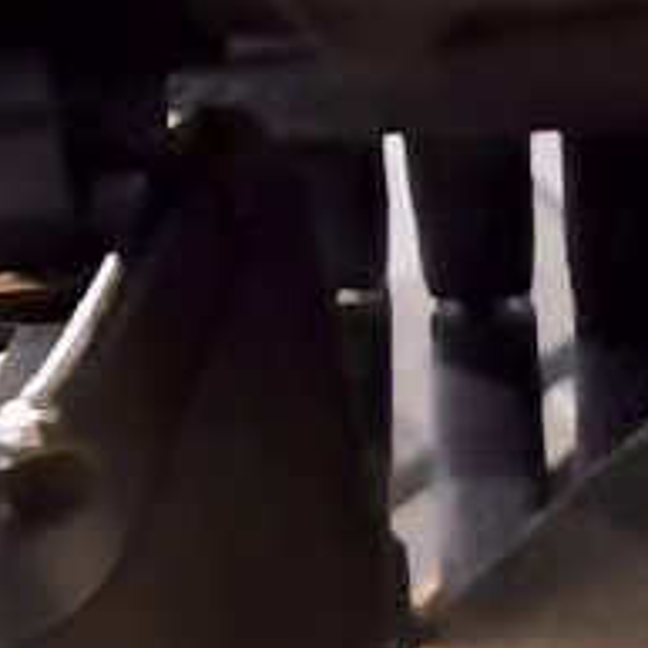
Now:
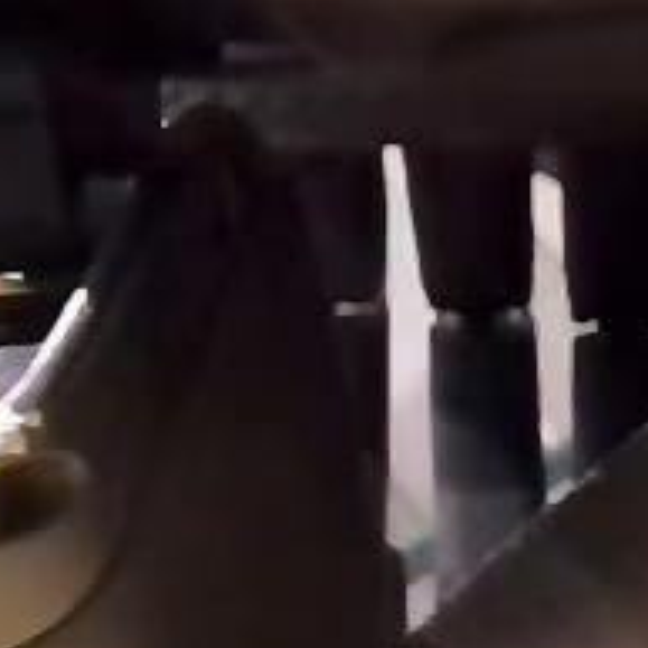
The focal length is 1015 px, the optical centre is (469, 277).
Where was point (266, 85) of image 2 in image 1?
on the gripper
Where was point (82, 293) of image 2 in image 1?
on the gripper
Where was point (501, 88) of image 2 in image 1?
on the gripper
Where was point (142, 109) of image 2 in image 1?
on the gripper
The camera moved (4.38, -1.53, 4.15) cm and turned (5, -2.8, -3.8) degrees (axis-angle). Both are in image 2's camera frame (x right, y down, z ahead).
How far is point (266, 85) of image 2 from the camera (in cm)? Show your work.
Same point in image 1: it moves with the camera, so can't triangulate
Depth ≈ 6.4 cm
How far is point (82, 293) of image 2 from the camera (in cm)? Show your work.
Same point in image 1: it moves with the camera, so can't triangulate
Depth ≈ 5.6 cm
